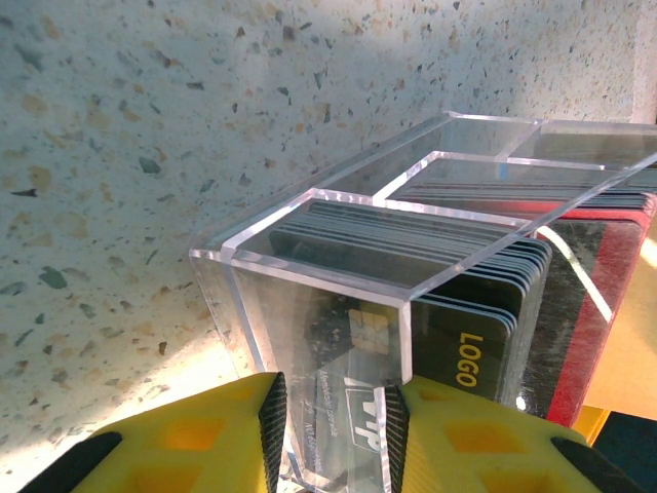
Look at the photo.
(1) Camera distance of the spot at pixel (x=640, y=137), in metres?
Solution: about 0.104m
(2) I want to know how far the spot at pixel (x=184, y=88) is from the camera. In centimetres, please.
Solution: about 7.5cm
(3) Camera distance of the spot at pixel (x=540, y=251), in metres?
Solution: about 0.078m
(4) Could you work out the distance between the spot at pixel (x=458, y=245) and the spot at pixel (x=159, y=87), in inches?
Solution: about 2.5in
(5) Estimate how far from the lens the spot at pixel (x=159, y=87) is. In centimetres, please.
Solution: about 7.2cm
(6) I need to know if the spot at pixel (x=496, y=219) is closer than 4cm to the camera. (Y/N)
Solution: N
